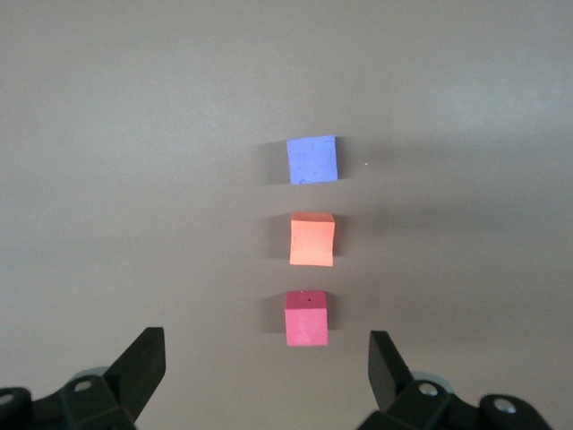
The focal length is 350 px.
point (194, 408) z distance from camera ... 60.4 cm.
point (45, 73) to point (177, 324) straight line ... 42.2 cm.
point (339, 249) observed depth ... 53.5 cm.
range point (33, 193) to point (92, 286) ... 16.8 cm.
